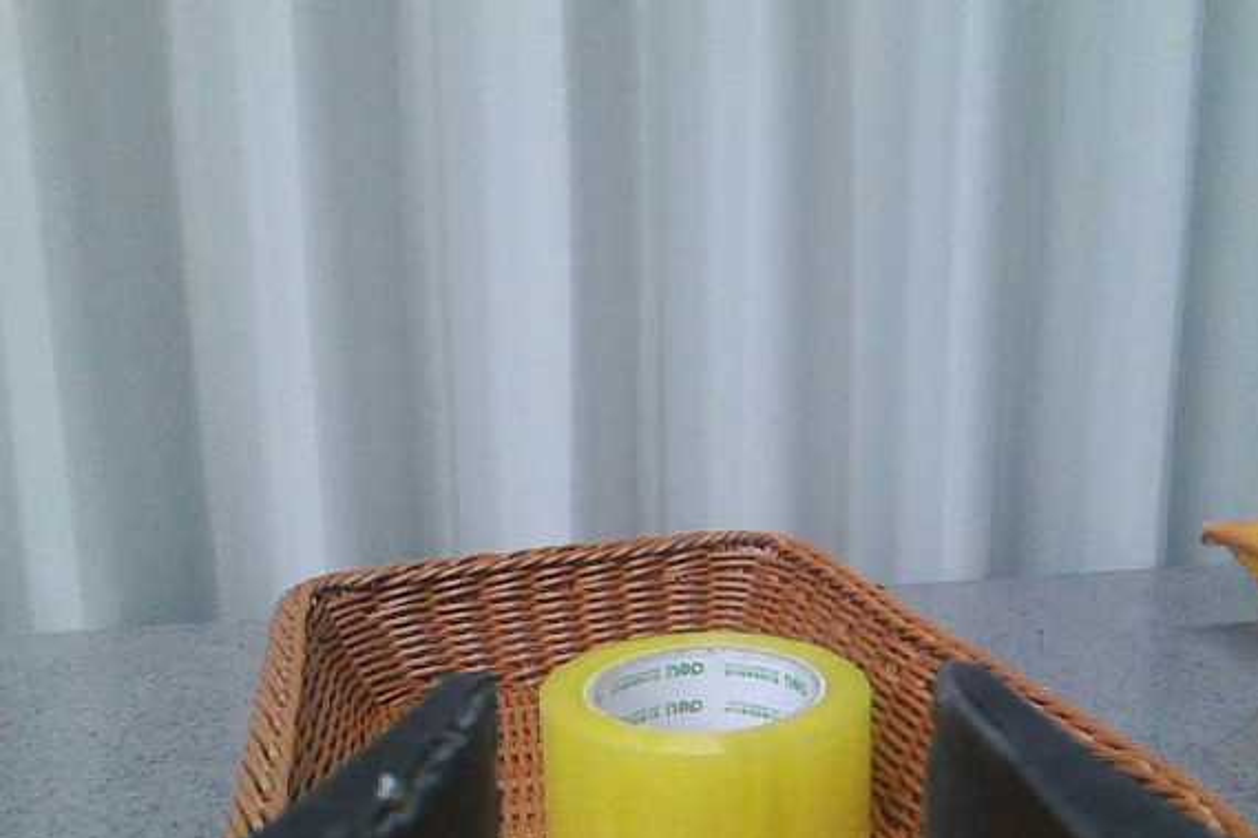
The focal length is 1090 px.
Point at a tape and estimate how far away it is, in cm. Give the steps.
Pixel: (704, 752)
Edges: (544, 770), (867, 770)
Size in the image = 867 - 544 = 323 px
Physical size ≈ 10.4 cm
Distance = focal length · physical size / size in the image = 1090 · 10.4 / 323 = 35.1 cm
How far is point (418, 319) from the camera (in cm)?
69.9
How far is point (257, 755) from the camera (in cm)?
31.2
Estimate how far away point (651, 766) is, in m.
0.322
